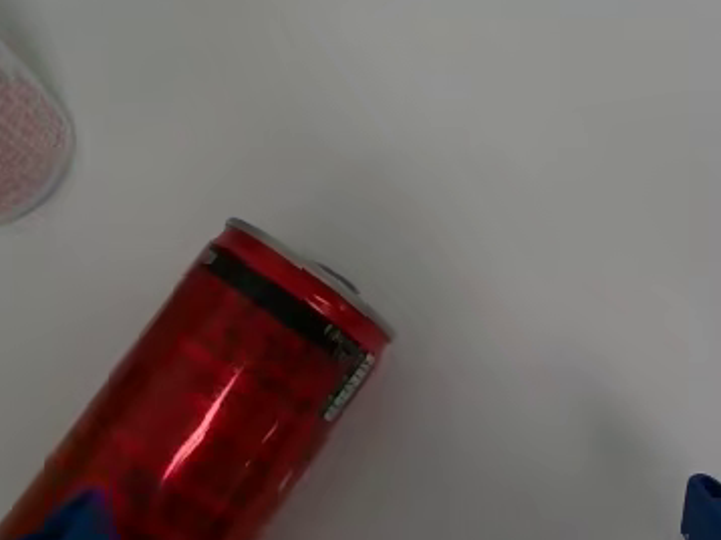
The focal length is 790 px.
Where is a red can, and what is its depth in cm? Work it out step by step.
Position in the image: (248, 367)
Endpoints: (93, 399), (267, 519)
Size in pixels = √((267 − 93)² + (519 − 399)²) = 211 px
Physical size ≈ 4.9 cm
Distance = focal length × physical size ÷ size in pixels = 790 × 4.9 ÷ 211 = 18.3 cm
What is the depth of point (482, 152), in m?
0.237
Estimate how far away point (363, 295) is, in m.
0.229
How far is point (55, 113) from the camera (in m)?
0.235
